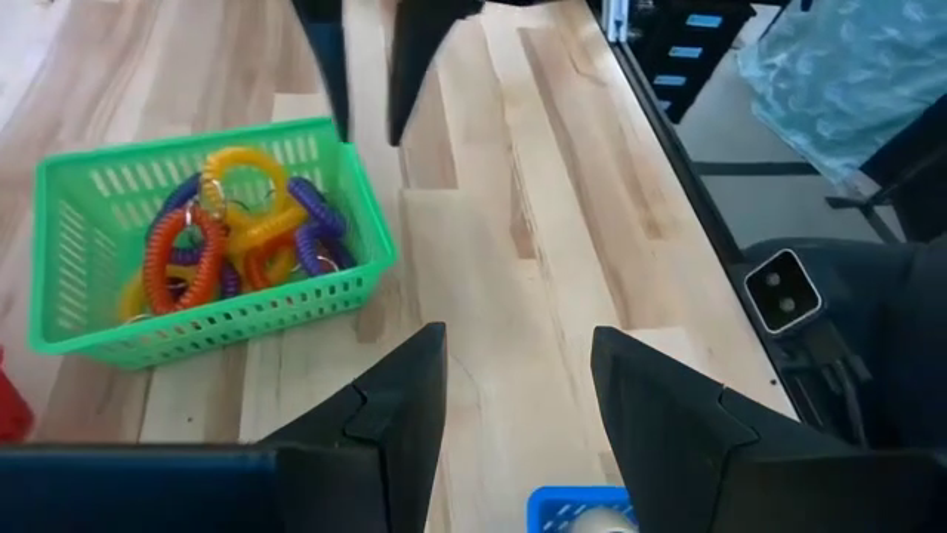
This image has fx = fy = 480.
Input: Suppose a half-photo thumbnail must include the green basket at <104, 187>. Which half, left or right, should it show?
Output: Left.
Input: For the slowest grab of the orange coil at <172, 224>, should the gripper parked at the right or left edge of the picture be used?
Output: Right.
